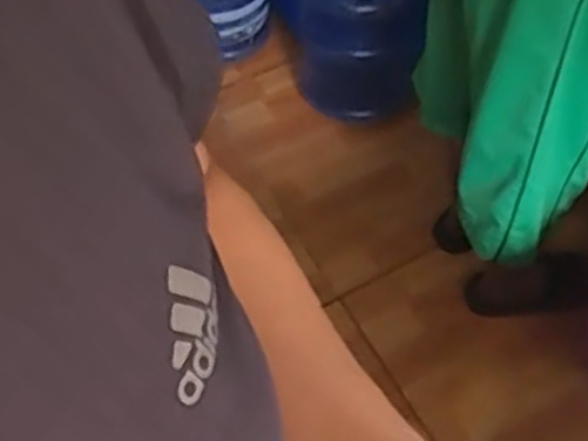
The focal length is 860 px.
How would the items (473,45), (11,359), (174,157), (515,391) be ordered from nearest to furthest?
(11,359) → (174,157) → (473,45) → (515,391)

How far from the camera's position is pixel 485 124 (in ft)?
3.789

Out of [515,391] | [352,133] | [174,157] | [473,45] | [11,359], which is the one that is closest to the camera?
[11,359]

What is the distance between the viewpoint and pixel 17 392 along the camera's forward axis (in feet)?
0.702

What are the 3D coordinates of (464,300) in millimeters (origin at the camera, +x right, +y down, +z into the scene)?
(330, 156, 1639)

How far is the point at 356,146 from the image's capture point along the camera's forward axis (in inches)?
71.23

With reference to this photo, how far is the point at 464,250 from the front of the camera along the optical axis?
164.8 cm

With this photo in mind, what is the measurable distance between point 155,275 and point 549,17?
84.0cm

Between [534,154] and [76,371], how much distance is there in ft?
3.200

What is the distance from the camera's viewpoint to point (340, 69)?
69.05 inches

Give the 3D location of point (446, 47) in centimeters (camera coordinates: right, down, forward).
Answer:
(21.4, -24.3, 118.7)

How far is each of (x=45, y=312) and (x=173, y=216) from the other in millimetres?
49

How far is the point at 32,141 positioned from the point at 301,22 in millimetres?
1584

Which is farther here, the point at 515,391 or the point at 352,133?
the point at 352,133

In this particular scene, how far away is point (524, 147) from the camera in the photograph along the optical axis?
3.671 feet

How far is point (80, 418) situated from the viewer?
224 millimetres

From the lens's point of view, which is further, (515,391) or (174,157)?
(515,391)

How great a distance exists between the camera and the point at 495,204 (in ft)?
3.970

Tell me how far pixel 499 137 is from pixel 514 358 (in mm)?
576

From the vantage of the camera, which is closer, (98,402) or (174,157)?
(98,402)

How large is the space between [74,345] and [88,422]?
0.79 inches

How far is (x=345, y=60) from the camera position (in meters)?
1.735

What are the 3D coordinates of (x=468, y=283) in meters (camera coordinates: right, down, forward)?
(0.338, 0.121, 1.634)
